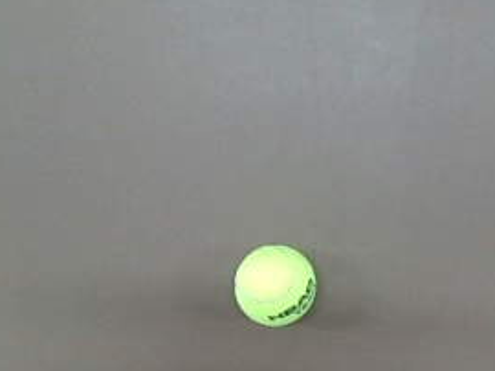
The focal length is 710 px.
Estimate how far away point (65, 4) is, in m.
0.587
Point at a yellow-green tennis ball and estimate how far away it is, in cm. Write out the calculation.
Position in the image: (275, 283)
Opposite edges: (235, 286), (316, 286)
Apparent size = 316 − 235 = 81 px
True size ≈ 6.5 cm
Depth = focal length × true size / apparent size = 710 × 6.5 / 81 = 57.0 cm
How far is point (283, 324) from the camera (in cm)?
58.1
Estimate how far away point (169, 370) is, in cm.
62.8
